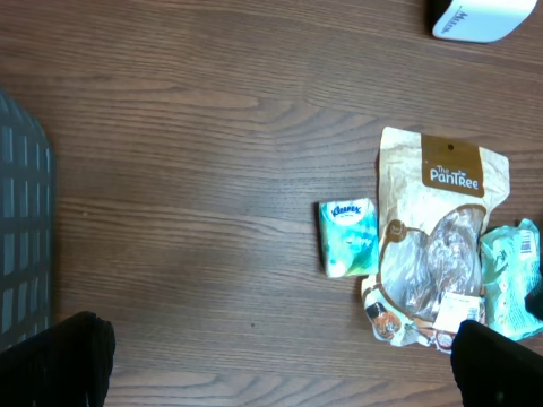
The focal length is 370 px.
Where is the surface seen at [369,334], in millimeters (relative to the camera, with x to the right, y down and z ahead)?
(105, 140, 391)

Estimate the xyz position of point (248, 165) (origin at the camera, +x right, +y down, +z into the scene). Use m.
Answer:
(-0.024, -0.039, 0.381)

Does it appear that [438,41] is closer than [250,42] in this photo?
No

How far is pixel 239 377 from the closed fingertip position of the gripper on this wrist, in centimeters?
31.5

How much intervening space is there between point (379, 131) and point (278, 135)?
0.11 metres

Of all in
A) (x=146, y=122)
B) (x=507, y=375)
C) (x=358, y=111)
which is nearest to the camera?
(x=507, y=375)

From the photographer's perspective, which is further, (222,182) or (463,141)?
(463,141)

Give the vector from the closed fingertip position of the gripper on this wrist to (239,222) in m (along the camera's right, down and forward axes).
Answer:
(-0.034, -0.015, 0.283)

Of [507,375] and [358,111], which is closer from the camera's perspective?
[507,375]

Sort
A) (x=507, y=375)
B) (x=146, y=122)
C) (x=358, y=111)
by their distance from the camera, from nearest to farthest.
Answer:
1. (x=507, y=375)
2. (x=146, y=122)
3. (x=358, y=111)

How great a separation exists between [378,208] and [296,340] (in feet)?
0.54

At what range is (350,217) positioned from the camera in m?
0.36

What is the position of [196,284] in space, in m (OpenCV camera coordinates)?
(-0.075, 0.081, 0.371)

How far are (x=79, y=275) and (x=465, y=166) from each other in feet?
1.34

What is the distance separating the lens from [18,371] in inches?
2.61

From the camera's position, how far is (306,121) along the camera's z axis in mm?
389

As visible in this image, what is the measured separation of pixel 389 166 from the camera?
1.268 ft

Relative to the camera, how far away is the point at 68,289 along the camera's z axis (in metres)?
0.36

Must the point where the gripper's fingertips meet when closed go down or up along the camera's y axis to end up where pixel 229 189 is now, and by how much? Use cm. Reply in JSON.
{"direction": "up", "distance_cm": 4.8}

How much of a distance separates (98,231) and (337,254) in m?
0.23

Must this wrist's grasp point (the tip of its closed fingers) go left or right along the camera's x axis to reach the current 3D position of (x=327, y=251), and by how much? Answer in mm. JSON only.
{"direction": "right", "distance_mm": 54}

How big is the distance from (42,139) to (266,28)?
9.55 inches

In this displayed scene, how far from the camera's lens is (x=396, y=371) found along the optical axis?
1.290ft

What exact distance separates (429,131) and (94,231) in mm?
368

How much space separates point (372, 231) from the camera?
0.35 m

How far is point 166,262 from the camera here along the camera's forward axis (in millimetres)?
368

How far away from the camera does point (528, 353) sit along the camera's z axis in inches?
2.87
